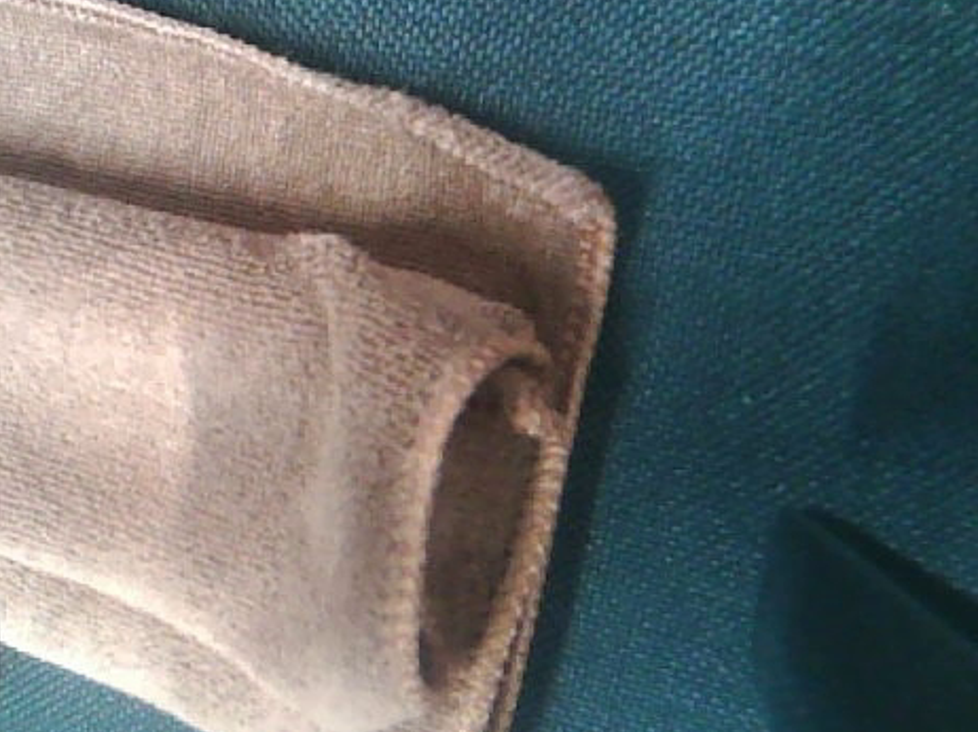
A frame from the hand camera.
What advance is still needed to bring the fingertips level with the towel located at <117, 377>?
About 3 centimetres, forward only.
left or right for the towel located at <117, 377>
Left.
